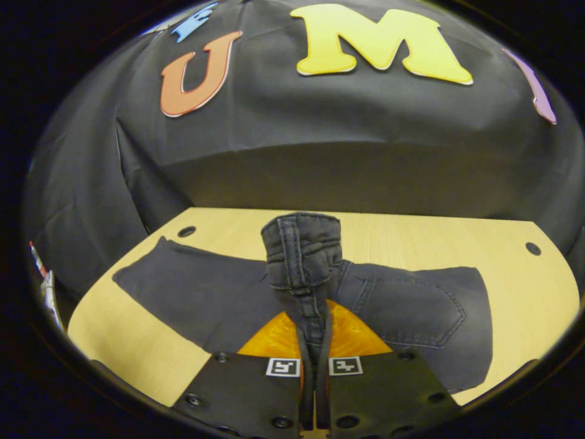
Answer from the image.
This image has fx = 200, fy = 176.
[request] What distance is the surface at column 241, row 158 from the camera at?
A: 39.3 centimetres
B: 9.4 centimetres
C: 19.2 centimetres
[reply] A
[request] What distance is the surface at column 205, row 225 from the camera at?
A: 87.8 centimetres
B: 45.7 centimetres
C: 324.0 centimetres
D: 168.7 centimetres
[reply] B
[request] What distance is the surface at column 254, row 170 from the camera at?
A: 41.1 centimetres
B: 345.5 centimetres
C: 83.6 centimetres
D: 169.9 centimetres
[reply] A
[request] What distance is the surface at column 328, row 82 from the camera at?
A: 12.6 centimetres
B: 25.9 centimetres
[reply] B
[request] What distance is the surface at column 463, row 260 from the camera at?
A: 23.4 centimetres
B: 34.2 centimetres
[reply] A
[request] What distance is the surface at column 287, row 96 from the camera at?
A: 47.6 centimetres
B: 11.4 centimetres
C: 29.5 centimetres
D: 18.3 centimetres
[reply] C
